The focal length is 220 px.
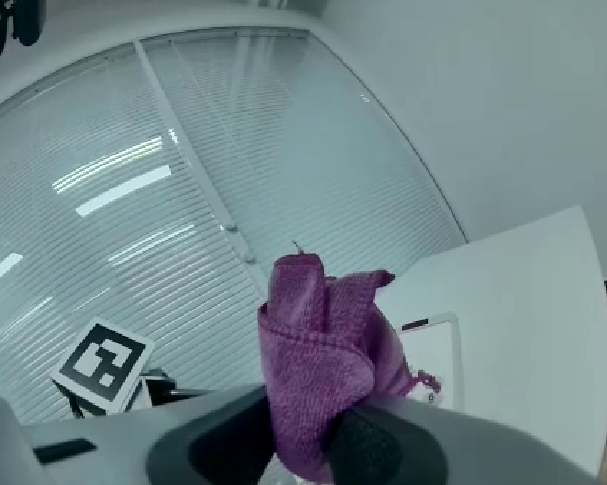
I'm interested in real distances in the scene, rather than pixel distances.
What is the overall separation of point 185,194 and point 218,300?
34.5cm

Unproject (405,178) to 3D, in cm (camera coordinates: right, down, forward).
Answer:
(50.4, -32.6, 103.0)

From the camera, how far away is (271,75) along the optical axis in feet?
3.17

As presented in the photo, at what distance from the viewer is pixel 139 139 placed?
63.1cm

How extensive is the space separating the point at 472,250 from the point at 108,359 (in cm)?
83.1

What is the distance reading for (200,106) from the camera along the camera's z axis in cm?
76.3

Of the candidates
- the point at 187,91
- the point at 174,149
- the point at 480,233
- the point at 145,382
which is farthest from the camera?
the point at 480,233

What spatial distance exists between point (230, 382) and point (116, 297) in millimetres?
389

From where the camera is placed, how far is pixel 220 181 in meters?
0.69

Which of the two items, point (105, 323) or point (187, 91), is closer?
point (105, 323)

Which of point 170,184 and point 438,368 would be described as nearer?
point 438,368

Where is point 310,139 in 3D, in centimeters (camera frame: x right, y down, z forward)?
(3.1, -43.0, 88.5)

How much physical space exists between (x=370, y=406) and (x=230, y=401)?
2.13 inches

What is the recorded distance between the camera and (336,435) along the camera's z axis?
0.228 feet

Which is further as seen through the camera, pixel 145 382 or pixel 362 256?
pixel 362 256

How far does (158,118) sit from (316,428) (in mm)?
985

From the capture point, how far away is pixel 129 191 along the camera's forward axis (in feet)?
1.86

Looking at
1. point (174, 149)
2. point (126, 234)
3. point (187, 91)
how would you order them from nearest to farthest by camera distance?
point (126, 234) < point (174, 149) < point (187, 91)

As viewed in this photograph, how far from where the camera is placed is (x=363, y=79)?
1.21m

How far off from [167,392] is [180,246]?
53.0 cm

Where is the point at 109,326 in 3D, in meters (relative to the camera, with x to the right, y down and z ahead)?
(-0.159, 0.064, 0.133)

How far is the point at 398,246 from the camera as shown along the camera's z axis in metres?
0.86

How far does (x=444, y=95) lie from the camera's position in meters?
0.89
